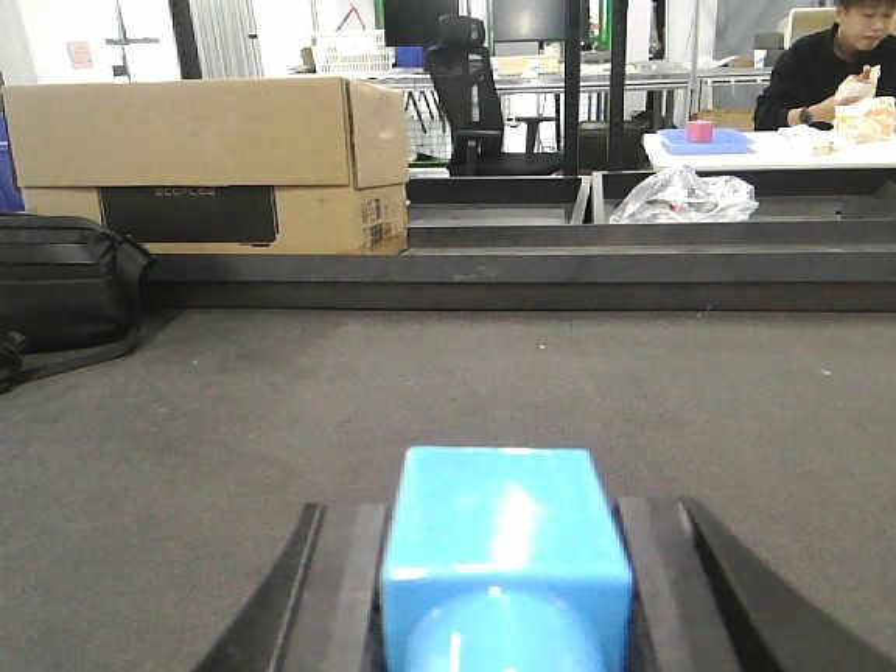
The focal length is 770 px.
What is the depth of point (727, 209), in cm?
153.8
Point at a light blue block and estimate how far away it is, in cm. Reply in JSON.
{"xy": [506, 579], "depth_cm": 8.8}
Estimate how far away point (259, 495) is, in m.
0.627
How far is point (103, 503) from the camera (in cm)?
62.6
